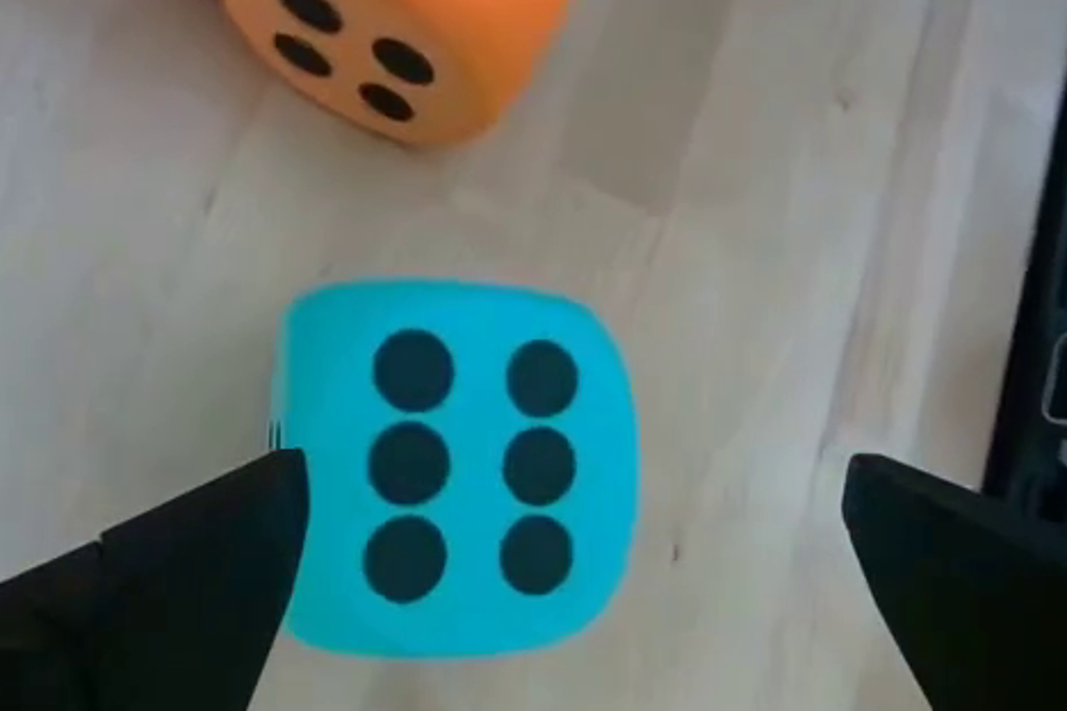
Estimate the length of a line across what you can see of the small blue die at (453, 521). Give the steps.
True size ≈ 8.7 cm
Edge pixels: (453, 283), (453, 655)
Size in pixels = 655 - 283 = 372 px
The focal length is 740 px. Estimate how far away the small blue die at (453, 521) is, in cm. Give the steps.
Depth = focal length · true size / size in pixels = 740 · 8.7 / 372 = 17.3 cm
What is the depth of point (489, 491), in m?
0.175
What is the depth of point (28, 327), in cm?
20.9
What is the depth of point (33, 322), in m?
0.209
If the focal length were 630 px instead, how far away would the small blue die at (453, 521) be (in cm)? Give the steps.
Depth = focal length · true size / size in pixels = 630 · 8.7 / 372 = 14.7 cm
